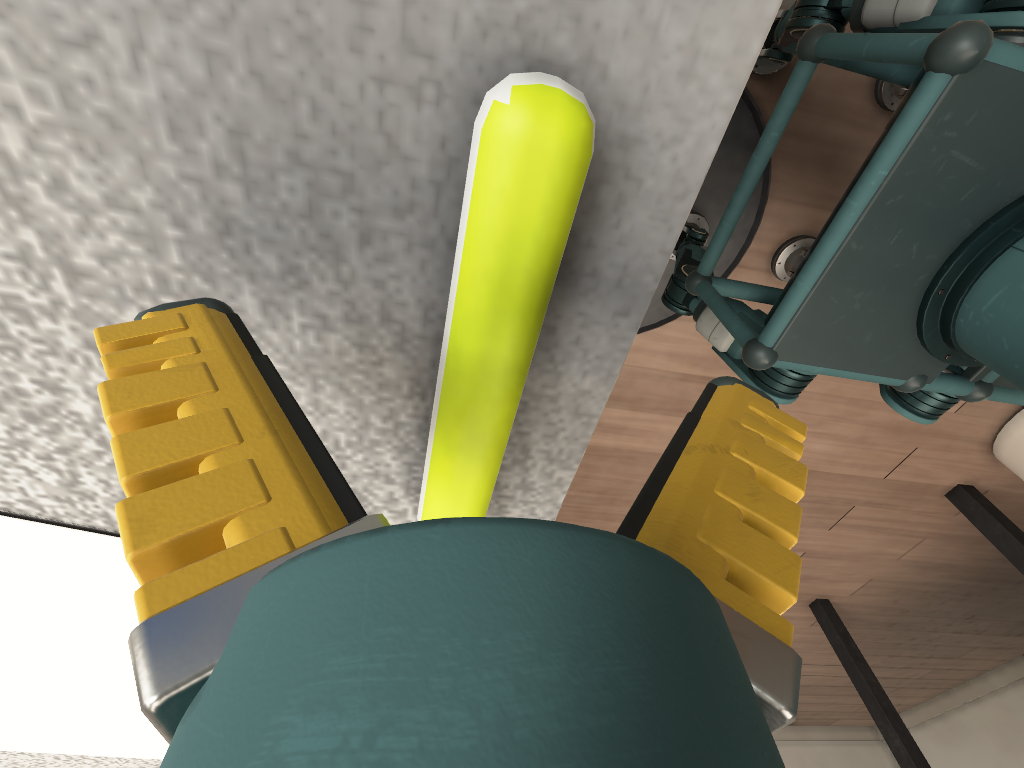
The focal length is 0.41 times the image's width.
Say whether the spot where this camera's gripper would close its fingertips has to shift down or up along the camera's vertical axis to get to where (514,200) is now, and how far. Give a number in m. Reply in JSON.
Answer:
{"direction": "up", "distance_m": 0.042}

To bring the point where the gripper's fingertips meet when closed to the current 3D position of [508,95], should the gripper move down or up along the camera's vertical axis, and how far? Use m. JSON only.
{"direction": "up", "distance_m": 0.060}

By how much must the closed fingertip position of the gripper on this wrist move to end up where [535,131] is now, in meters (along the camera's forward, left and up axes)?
(-0.027, -0.012, 0.053)

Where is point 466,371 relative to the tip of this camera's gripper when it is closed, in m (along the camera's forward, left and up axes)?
(0.010, 0.005, 0.005)

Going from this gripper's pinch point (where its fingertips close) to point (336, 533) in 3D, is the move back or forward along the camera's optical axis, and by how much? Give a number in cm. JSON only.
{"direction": "back", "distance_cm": 6.1}

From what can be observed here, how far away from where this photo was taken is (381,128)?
111 millimetres

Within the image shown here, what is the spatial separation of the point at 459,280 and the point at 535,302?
20 mm

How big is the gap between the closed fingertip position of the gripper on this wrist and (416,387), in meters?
0.051

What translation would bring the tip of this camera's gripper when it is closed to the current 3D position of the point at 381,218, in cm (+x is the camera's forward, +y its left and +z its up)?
(0.6, 2.9, 4.7)

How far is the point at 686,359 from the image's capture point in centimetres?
108.5

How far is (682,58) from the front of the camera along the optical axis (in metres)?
0.105

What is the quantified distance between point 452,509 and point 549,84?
133 millimetres

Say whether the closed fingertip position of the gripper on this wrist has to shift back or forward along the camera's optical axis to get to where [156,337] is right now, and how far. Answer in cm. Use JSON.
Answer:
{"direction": "back", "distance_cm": 3.4}

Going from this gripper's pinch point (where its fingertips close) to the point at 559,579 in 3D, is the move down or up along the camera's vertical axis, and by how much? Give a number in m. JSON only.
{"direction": "down", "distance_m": 0.017}

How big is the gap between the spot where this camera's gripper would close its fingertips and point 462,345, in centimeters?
1.5

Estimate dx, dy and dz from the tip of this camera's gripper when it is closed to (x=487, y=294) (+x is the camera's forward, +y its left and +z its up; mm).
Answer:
(-5, -1, 24)

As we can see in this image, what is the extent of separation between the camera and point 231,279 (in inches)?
5.23

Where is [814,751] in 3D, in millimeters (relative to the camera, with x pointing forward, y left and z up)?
(2947, -1984, -2410)

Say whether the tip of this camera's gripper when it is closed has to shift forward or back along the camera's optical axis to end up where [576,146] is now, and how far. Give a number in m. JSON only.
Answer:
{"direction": "back", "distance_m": 0.023}
